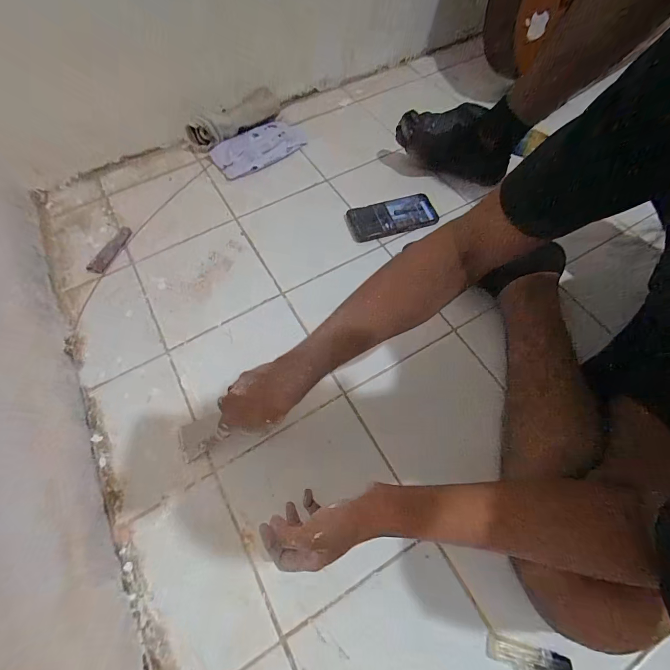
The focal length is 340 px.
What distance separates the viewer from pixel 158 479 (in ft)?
1.448

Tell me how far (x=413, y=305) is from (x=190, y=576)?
1.336 feet

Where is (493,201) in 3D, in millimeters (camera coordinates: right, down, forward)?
(157, -132, 332)

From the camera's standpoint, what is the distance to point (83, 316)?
1.812 feet

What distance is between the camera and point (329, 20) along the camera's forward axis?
2.218 ft

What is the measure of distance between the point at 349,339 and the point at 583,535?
0.918 ft

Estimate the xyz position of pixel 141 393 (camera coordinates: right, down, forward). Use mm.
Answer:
(-283, 85, 492)

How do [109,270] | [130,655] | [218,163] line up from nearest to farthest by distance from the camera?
[130,655] → [109,270] → [218,163]

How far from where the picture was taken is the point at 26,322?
48.4 cm

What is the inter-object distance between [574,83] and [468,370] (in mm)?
603

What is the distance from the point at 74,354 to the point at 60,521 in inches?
10.22

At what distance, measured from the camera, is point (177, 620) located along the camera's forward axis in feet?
1.234

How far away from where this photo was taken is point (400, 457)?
1.466 ft

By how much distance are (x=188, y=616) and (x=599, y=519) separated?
43.6 cm

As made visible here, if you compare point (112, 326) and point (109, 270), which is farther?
point (109, 270)

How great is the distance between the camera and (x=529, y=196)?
0.313 meters

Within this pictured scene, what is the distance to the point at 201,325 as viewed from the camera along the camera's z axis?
0.537 meters

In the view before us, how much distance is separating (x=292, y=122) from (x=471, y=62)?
0.535m

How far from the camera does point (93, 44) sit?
0.569m

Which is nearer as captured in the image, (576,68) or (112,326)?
(112,326)

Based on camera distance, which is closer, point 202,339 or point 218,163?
point 202,339

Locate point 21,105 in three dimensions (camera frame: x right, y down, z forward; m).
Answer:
(-0.627, -0.459, 0.673)

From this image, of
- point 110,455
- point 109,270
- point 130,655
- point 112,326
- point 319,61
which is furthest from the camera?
point 319,61
